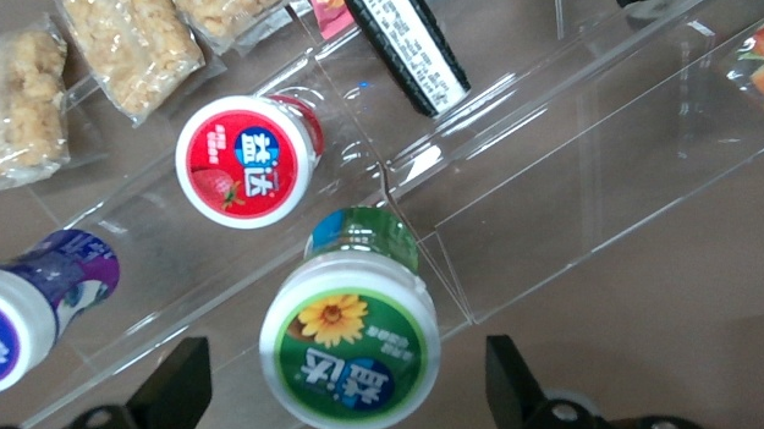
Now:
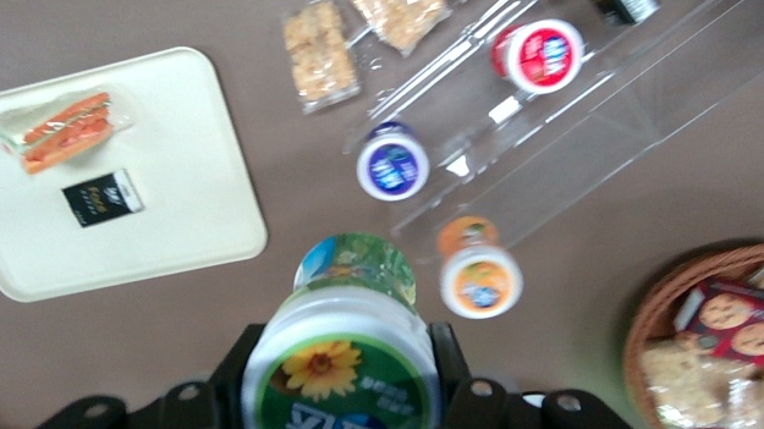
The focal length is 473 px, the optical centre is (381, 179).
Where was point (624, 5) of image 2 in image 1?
[416, 81]
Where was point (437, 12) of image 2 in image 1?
[176, 64]
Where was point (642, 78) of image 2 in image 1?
[508, 186]
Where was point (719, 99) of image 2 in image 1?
[614, 224]
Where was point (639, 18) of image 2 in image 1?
[441, 107]
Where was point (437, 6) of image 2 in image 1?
[175, 55]
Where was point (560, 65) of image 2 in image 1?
[272, 179]
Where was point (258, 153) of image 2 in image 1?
out of view
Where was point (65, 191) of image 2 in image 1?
out of view
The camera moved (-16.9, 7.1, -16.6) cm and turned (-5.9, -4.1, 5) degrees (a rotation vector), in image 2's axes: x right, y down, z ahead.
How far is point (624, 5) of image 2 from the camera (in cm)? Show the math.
Same point in image 1: (416, 81)
Lens distortion: small
Without the rotation = (416, 81) rotated by (5.9, 4.1, -5) degrees = (441, 24)
Disparity in x = 441 − 624 = -183 px
Pixels from centre = 441 − 381 = 60 px
Depth = (focal length × move right − pixels from centre × move ahead) ÷ disparity = (473 × (-16.9) − 60 × (-16.6)) ÷ (-183) = (-7993.7 − (-996)) ÷ (-183) = -6997.7 ÷ (-183) = 38.2 cm
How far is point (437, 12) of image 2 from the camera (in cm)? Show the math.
Same point in image 1: (176, 64)
Lens distortion: small
Without the rotation = (176, 64) rotated by (5.9, 4.1, -5) degrees = (199, 32)
Disparity in x = 199 − 437 = -238 px
Pixels from centre = 199 − 381 = -182 px
Depth = (focal length × move right − pixels from centre × move ahead) ÷ disparity = (473 × (-16.9) − (-182) × (-16.6)) ÷ (-238) = (-7993.7 − 3021.2) ÷ (-238) = -11014.9 ÷ (-238) = 46.3 cm
